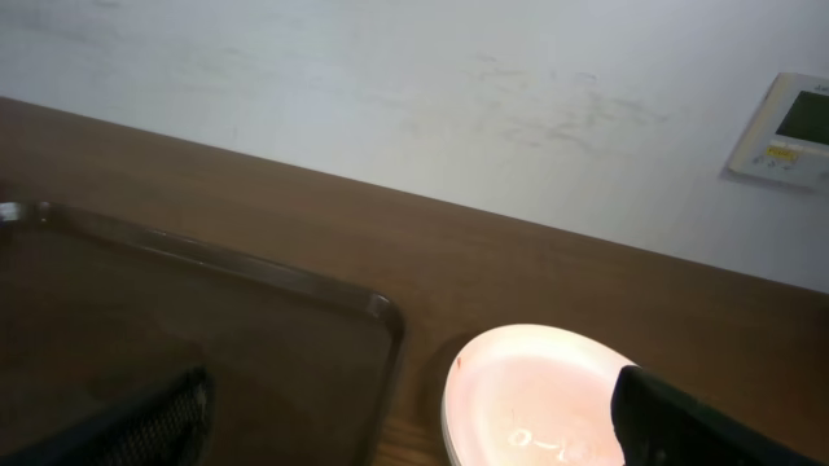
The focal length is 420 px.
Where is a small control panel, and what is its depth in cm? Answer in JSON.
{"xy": [784, 130], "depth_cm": 51.2}
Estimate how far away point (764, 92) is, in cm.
50.3
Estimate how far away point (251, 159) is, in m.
0.635
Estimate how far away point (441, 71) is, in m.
0.553
